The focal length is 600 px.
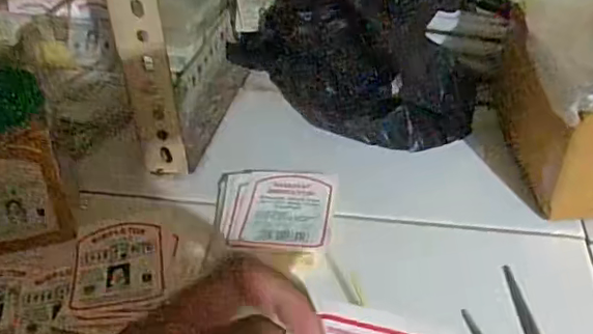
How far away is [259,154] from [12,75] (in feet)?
0.75

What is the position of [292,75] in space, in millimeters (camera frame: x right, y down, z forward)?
(-3, -79, 517)

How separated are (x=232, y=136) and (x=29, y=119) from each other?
178 millimetres

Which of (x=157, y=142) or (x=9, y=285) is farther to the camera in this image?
(x=157, y=142)

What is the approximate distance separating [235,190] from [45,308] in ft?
0.47

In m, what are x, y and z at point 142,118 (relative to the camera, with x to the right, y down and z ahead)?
(-0.111, -0.035, 0.434)

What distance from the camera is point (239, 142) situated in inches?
22.74

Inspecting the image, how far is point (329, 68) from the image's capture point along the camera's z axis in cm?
50.1

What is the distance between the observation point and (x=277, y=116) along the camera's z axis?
23.28 inches

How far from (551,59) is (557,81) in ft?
0.07

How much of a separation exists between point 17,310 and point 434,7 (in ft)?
1.25

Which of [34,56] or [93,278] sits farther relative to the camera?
[34,56]

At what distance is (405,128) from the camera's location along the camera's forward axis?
1.541 feet

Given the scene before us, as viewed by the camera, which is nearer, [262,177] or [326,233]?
[326,233]

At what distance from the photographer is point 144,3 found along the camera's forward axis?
1.253ft

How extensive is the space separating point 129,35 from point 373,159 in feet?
0.98

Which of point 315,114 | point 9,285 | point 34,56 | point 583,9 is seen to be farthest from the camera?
point 34,56

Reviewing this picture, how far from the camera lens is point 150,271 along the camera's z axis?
378 mm

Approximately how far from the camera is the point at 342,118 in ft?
1.61

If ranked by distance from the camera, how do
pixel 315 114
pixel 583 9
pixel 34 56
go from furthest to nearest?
pixel 34 56
pixel 315 114
pixel 583 9

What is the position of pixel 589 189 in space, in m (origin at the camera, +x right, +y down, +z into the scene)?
(0.182, 0.014, 0.375)

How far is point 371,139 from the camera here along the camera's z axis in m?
0.48

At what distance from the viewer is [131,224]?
1.348 ft
